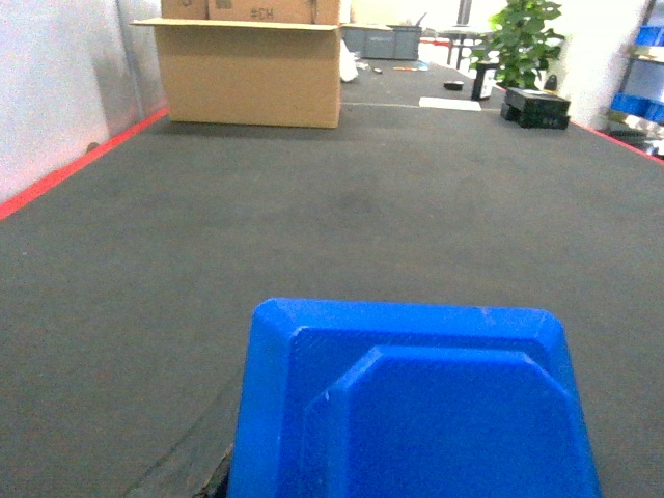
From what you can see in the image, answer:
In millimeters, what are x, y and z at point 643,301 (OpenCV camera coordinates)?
(363, 50, 503)

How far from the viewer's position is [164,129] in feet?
3.607

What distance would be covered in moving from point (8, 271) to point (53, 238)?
0.086 meters

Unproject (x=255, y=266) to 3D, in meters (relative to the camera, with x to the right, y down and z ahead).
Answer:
(-0.111, 0.008, 0.539)

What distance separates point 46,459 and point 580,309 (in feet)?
1.744

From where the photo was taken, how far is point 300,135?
1082 mm

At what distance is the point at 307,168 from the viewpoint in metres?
0.868

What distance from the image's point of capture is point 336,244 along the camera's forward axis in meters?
0.595

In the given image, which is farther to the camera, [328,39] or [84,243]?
[328,39]

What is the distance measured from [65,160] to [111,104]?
0.248 meters

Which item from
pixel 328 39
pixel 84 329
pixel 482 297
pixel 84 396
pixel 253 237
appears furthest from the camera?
pixel 328 39

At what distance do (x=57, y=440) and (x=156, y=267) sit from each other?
24.6 centimetres

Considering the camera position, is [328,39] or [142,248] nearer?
[142,248]

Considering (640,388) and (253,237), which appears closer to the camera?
(640,388)

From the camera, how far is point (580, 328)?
1.494 ft

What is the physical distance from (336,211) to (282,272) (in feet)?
0.658

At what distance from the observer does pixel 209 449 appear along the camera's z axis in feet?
0.220

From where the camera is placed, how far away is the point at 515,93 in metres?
1.281

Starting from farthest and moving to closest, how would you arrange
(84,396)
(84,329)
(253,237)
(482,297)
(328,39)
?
1. (328,39)
2. (253,237)
3. (482,297)
4. (84,329)
5. (84,396)

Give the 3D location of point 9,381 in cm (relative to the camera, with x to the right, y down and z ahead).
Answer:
(-29.2, 10.7, 36.7)

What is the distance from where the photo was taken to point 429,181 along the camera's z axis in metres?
0.836

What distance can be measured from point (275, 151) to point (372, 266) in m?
0.521

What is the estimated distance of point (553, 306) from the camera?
1.601ft
